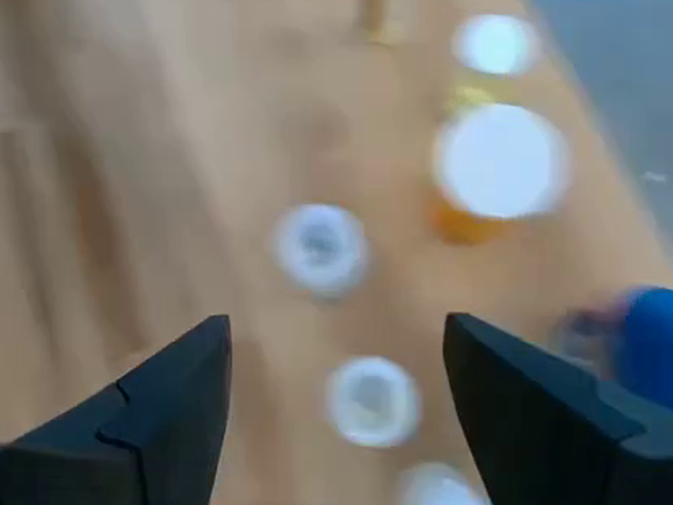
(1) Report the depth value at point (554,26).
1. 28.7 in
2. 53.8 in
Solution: 2.
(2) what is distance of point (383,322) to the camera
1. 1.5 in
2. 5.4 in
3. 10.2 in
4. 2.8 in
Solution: 3.
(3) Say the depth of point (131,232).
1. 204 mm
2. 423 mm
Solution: 2.
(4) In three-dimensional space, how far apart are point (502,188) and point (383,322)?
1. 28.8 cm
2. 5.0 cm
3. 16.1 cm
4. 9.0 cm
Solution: 4.
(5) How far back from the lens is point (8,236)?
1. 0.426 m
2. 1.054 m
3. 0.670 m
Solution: 1.
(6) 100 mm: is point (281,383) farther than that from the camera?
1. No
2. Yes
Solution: 2.
